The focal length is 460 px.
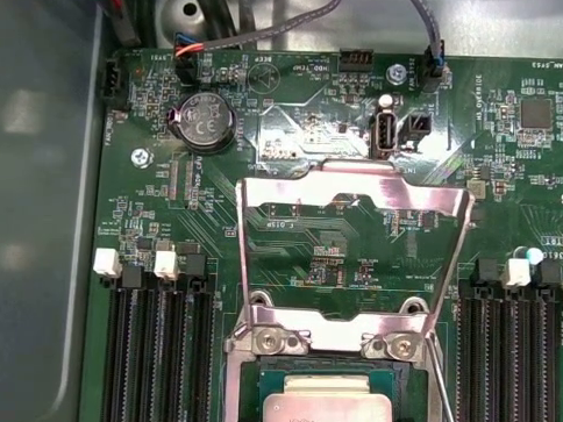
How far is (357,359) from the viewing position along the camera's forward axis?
156mm

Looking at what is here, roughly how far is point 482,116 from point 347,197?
5.9 cm

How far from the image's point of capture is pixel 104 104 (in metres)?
0.179

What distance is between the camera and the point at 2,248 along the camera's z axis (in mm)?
127

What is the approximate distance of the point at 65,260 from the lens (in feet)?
0.524

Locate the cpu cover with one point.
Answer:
[387, 195]

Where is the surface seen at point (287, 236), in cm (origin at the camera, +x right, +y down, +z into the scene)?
(0.2, 0.9, 16.8)

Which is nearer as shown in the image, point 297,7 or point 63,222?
point 63,222

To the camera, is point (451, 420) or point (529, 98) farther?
point (529, 98)

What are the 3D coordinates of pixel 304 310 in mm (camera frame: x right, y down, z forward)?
(8, 35, 159)

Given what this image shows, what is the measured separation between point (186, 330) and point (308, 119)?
90 millimetres

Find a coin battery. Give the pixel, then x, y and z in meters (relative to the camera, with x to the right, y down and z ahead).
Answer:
[204, 121], at (-0.028, -0.032, 0.171)

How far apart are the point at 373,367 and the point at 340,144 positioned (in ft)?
0.266

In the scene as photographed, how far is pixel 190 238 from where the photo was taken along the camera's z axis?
0.170 meters

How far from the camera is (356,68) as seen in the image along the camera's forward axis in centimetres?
17.6

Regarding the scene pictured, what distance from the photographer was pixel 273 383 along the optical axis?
0.493 ft

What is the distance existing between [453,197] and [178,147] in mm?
103

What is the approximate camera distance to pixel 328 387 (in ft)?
0.470

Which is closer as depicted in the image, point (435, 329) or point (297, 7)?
point (435, 329)

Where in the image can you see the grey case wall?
(4,247)
